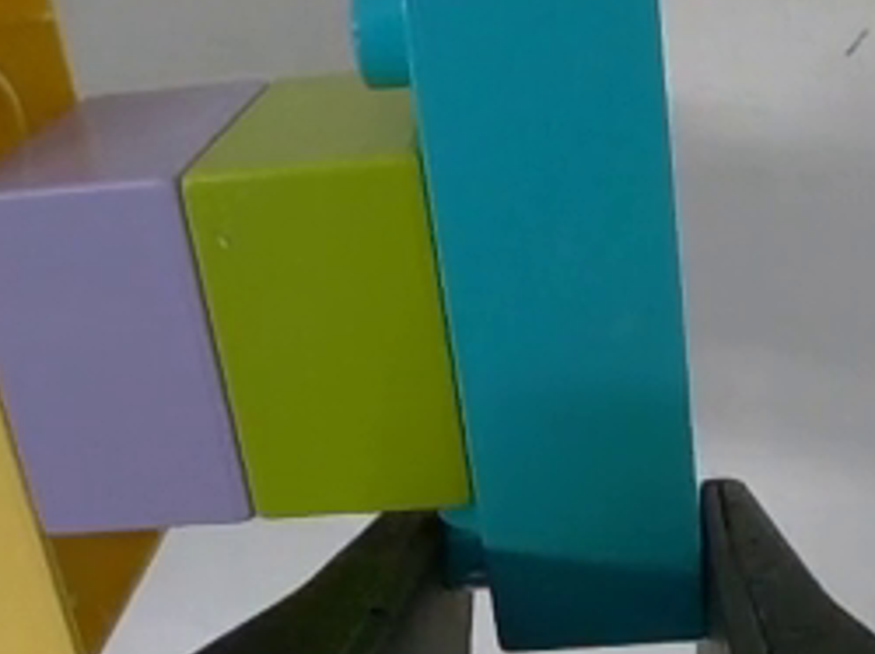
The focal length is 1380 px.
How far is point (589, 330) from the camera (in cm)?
11.3
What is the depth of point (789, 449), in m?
0.297
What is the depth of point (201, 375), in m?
0.115
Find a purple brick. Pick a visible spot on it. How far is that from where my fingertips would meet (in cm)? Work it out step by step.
Where the fingertips would meet: pixel (582, 509), depth ≈ 14.9 cm
Purple brick: pixel (71, 229), depth ≈ 11.0 cm
Ahead = object depth − fingertip depth = 11.0 − 14.9 = -3.9 cm
Right of the fingertips ≈ -3.9 cm
Down from the fingertips ≈ -2.7 cm
Straight-line distance = √(ahead² + right² + down²) = √((-3.9)² + (-3.9)² + (-2.7)²) = 6.1 cm
